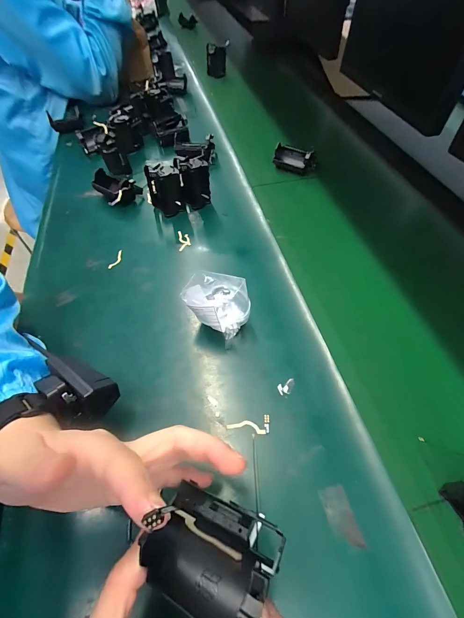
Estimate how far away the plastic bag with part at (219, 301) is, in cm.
32.8
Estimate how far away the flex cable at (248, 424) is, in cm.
27.8
